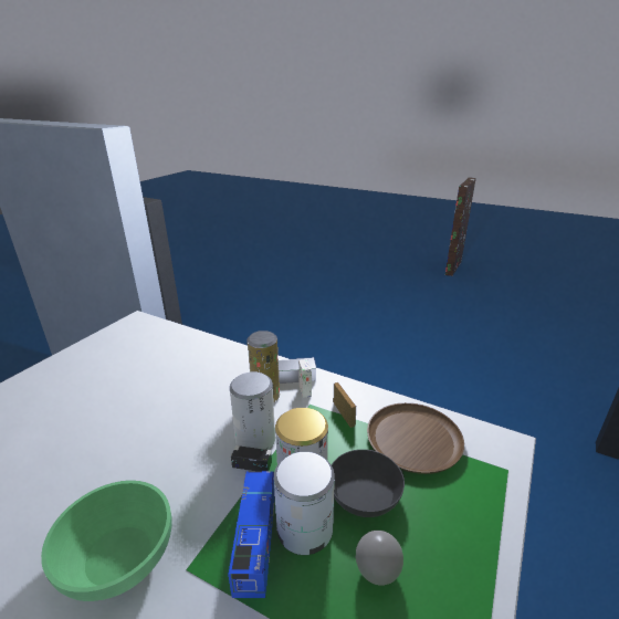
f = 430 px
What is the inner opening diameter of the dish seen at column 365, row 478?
10.5 centimetres

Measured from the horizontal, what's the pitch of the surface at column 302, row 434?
1°

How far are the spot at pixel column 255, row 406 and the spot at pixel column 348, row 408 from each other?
17.5 centimetres

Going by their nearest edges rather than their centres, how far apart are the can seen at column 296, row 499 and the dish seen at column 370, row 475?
1.2 centimetres

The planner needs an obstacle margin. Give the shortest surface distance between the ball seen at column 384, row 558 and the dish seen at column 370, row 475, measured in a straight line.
2.9 centimetres

